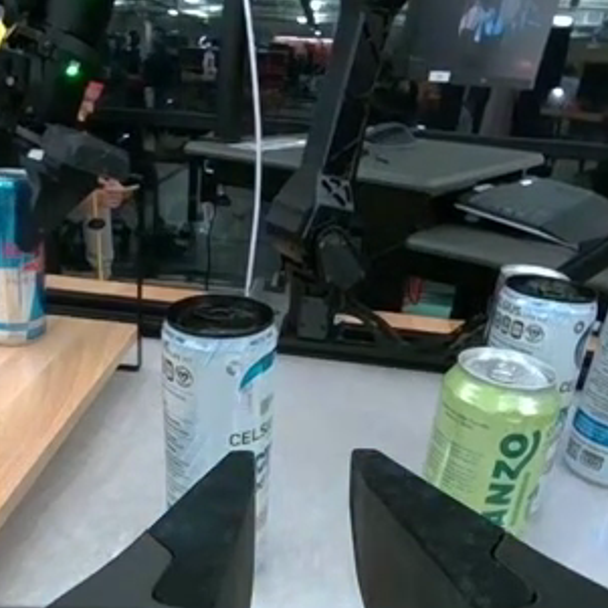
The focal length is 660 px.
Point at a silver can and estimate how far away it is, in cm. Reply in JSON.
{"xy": [221, 332], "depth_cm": 30.3}
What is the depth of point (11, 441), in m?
0.40
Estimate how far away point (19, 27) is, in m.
0.44
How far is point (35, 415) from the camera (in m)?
0.44
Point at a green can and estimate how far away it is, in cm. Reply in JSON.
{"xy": [499, 396], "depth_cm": 34.9}
